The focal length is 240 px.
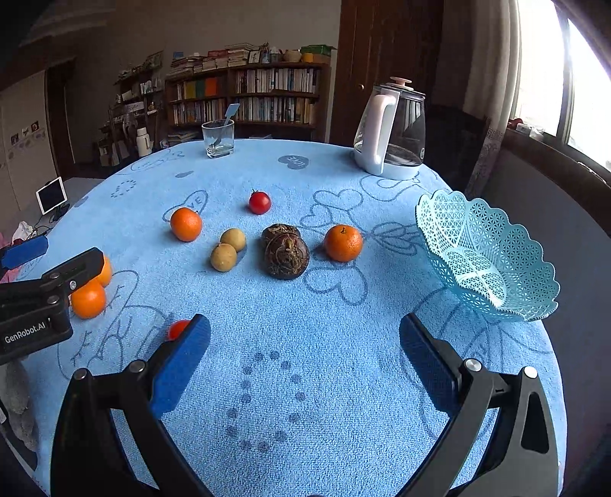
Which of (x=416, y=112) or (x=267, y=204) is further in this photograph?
(x=416, y=112)

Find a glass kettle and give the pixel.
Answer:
(391, 134)

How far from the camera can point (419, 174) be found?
0.460 meters

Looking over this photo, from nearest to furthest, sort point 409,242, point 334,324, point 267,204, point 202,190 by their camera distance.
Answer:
point 334,324
point 409,242
point 267,204
point 202,190

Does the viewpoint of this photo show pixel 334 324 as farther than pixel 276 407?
Yes

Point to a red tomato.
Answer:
[176, 329]

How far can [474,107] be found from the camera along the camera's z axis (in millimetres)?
787

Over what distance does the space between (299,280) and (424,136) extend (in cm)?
39.1

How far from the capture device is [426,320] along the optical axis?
0.186 m

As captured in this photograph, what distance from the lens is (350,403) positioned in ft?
0.431

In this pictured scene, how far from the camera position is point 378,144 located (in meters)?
0.355

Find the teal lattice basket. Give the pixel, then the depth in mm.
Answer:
(485, 260), 249 mm

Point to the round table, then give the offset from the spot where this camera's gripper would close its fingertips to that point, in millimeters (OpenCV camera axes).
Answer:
[306,382], offset (1, 55, 15)

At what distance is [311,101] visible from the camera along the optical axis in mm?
1582

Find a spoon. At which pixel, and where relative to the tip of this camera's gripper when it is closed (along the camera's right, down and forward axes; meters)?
[231,111], offset (-0.140, -0.310, 0.259)

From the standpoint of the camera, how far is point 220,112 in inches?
70.77

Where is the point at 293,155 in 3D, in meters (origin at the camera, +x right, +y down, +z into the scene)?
(-0.021, -0.202, 0.474)

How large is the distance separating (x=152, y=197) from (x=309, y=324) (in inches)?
12.62

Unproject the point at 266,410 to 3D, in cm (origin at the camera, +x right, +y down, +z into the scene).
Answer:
(-2.3, 10.3, 12.4)

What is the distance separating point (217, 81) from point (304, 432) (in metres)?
2.337

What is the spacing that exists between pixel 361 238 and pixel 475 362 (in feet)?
0.586

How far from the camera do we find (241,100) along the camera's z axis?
5.550 feet
